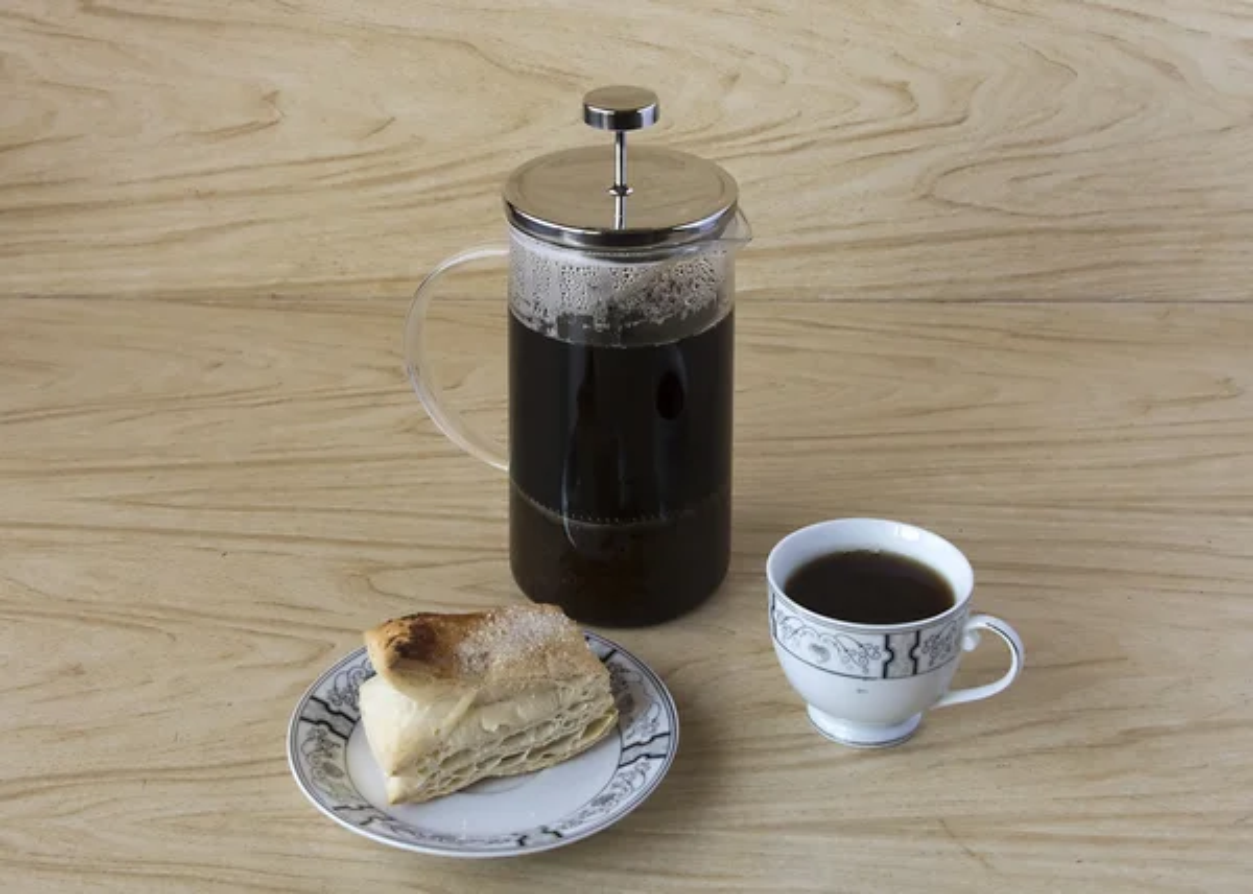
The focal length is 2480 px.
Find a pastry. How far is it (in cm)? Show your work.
Location: (479, 698)
Edges: (362, 719), (608, 675)
Apparent span = √((608 − 362)² + (719 − 675)²) = 250 px
Actual span ≈ 10.0 cm
Depth = focal length × actual span / apparent span = 2480 × 10.0 / 250 = 99.2 cm
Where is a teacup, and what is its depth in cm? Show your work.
Location: (878, 654)
Edges: (769, 558), (976, 700)
Apparent span = √((976 − 769)² + (700 − 558)²) = 251 px
Actual span ≈ 10.1 cm
Depth = focal length × actual span / apparent span = 2480 × 10.1 / 251 = 99.8 cm
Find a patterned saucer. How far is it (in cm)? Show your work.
Location: (485, 801)
Edges: (297, 775), (669, 767)
Apparent span = √((669 − 297)² + (775 − 767)²) = 372 px
Actual span ≈ 14.8 cm
Depth = focal length × actual span / apparent span = 2480 × 14.8 / 372 = 98.7 cm
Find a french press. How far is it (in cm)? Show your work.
Location: (610, 370)
Edges: (610, 625), (619, 86)
Apparent span = √((619 − 610)² + (625 − 86)²) = 539 px
Actual span ≈ 22.8 cm
Depth = focal length × actual span / apparent span = 2480 × 22.8 / 539 = 104.9 cm
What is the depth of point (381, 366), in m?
1.339
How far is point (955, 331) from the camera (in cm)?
137.5
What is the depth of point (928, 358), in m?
1.343
